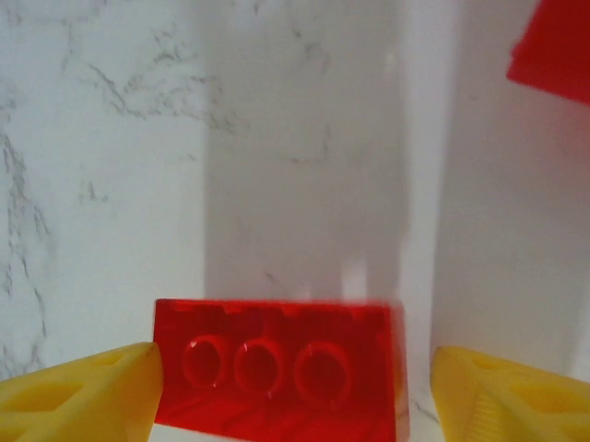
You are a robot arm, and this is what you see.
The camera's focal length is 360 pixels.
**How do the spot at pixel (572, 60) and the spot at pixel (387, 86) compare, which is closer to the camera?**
The spot at pixel (572, 60).

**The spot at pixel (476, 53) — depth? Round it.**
4 inches.

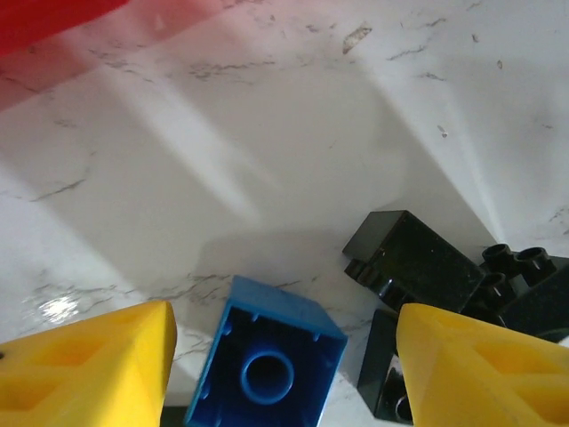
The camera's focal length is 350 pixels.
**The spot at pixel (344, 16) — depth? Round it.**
5 inches.

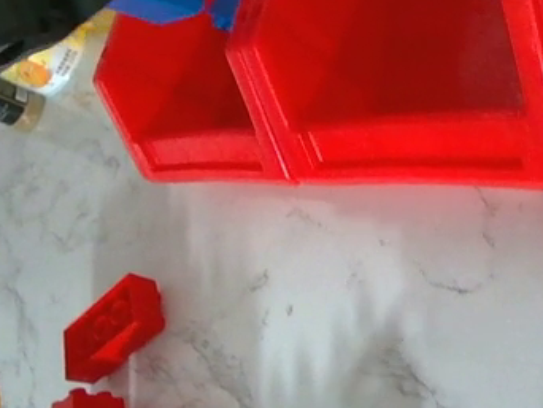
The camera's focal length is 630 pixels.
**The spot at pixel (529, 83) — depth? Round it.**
7 inches.

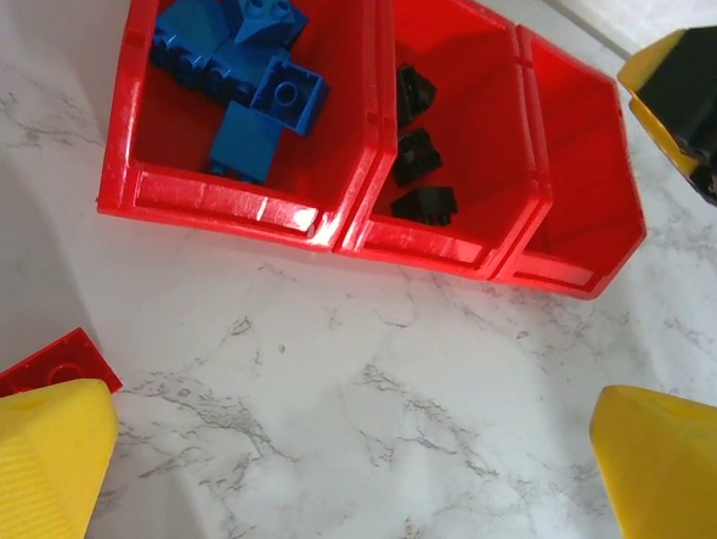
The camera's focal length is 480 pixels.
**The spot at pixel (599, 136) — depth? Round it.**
16 inches.

